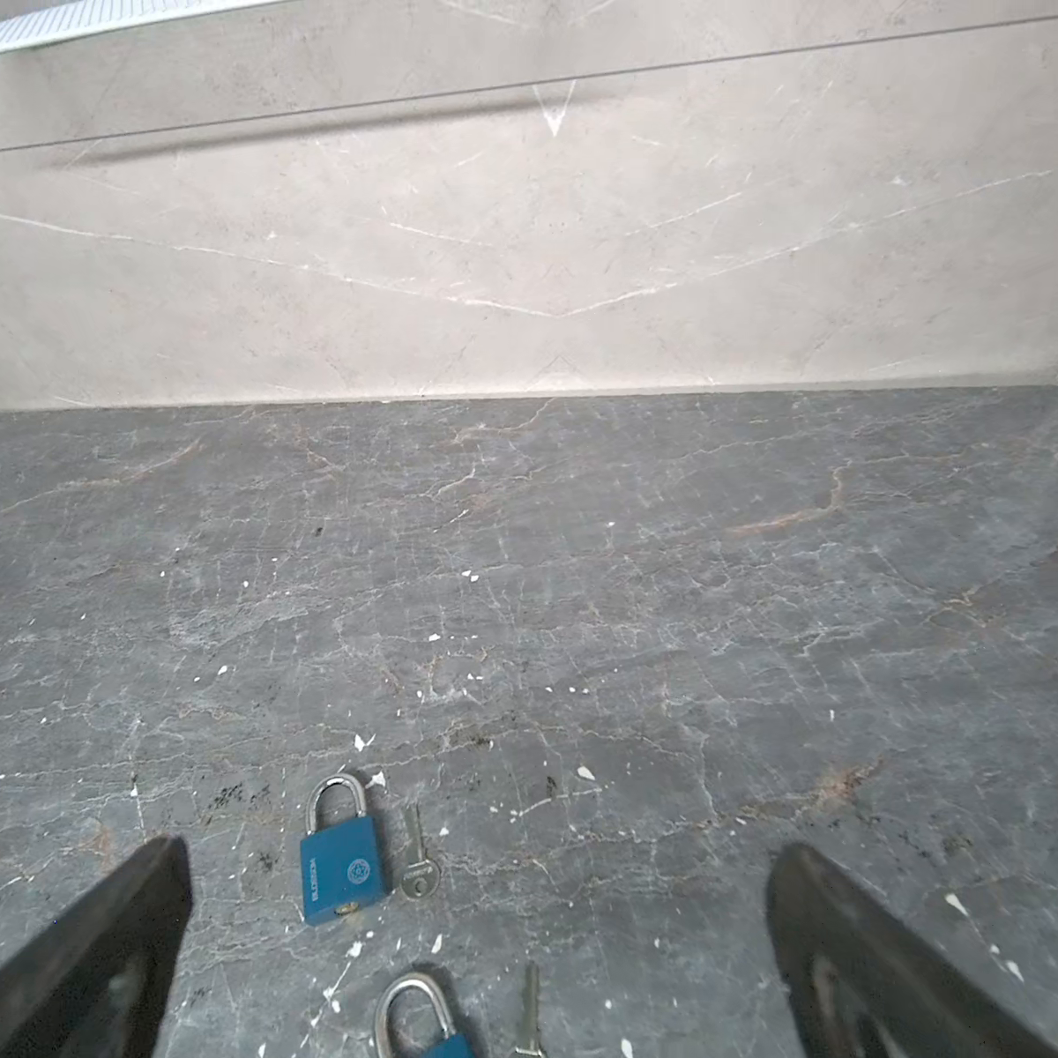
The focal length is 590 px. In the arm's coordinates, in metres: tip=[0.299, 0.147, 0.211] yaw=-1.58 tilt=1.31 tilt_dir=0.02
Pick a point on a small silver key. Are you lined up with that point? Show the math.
Small silver key: pixel (418, 859)
Where the gripper would land, going straight down: below the picture
Error right in the picture ≈ -0.051 m
Error up in the picture ≈ 0.079 m
Picture right, in the arm's axes = (cos(yaw), sin(yaw)) = (cos(-1.58), sin(-1.58)) = (-0.009, -1.000)
Picture up, in the arm's axes = (-sin(yaw), cos(yaw)) = (1.000, -0.009)
Move = error right × picture right + error up × picture up = -0.051 × (-0.009, -1.000) + 0.079 × (1.000, -0.009) = (0.079, 0.050) m
New position = tip + move = (0.299, 0.147) + (0.079, 0.050) = (0.378, 0.197) m
Length of the move = √(0.079² + 0.050²) = 0.093 m
Lined up (within 0.02 m)? 0.093 ≥ 0.02, so no
